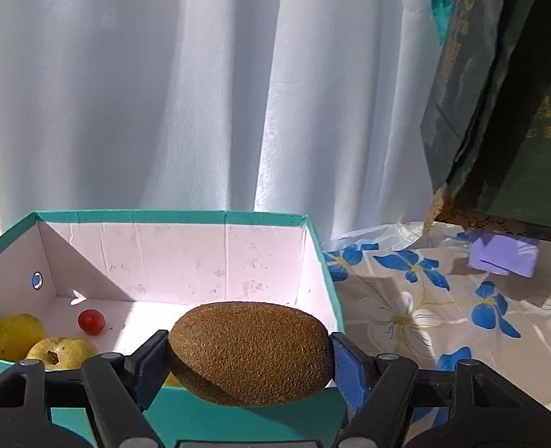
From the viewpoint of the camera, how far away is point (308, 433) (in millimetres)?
173

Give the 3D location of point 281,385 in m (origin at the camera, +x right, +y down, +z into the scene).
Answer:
(0.003, 0.052, 0.112)

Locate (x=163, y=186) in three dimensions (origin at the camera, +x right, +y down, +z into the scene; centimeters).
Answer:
(-13.9, -4.8, 44.8)

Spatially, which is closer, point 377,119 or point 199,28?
point 199,28

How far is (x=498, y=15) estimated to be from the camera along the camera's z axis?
207mm

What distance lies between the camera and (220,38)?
0.378 m

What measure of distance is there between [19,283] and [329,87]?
0.408 meters

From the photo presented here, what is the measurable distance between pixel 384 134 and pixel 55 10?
1.407 ft

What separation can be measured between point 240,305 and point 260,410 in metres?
0.068

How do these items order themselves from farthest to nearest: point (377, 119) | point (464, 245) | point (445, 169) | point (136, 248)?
point (464, 245), point (377, 119), point (136, 248), point (445, 169)

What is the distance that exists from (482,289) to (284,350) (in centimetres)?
40.6

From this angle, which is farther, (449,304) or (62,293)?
(449,304)

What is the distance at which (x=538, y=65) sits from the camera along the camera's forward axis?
232 mm

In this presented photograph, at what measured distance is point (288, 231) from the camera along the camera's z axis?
34.9cm

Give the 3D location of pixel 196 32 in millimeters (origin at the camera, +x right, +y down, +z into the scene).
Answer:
(-85, -218, 373)

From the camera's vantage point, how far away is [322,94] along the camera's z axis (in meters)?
0.431

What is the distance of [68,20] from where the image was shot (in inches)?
12.25

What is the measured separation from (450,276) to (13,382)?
0.496 meters

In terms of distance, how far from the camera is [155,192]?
1.471ft

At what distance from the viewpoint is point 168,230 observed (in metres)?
0.346

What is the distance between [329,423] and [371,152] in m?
0.384

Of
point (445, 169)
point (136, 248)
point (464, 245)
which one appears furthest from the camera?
point (464, 245)

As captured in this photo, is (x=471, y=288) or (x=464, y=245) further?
(x=464, y=245)
